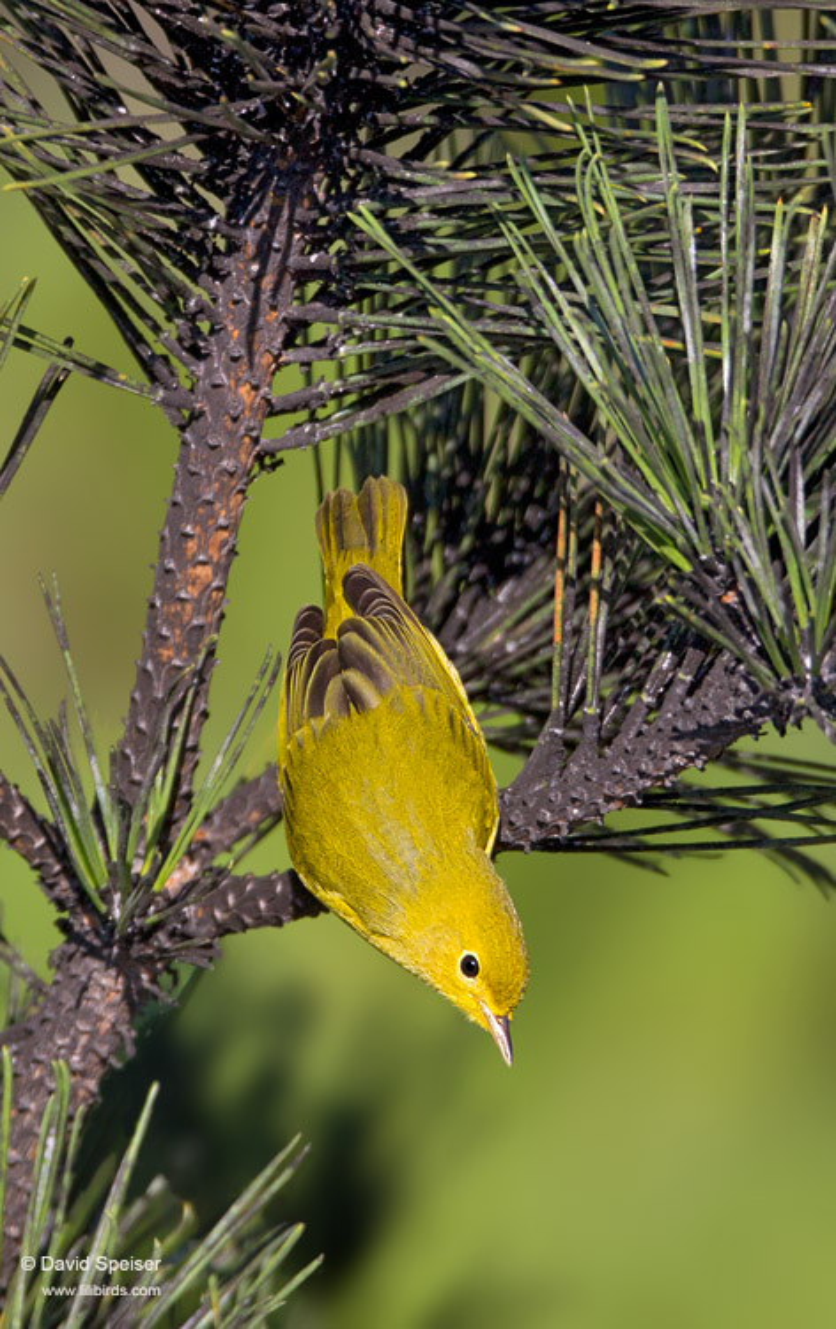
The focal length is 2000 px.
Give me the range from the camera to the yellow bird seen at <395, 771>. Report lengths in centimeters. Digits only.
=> 38.4
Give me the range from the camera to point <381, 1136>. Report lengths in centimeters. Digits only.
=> 34.7
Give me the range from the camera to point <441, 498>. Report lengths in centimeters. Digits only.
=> 32.9
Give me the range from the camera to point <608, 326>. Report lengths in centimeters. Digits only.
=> 25.7
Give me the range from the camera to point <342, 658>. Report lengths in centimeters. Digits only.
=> 40.0
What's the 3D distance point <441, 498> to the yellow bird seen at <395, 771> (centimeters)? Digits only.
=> 7.4
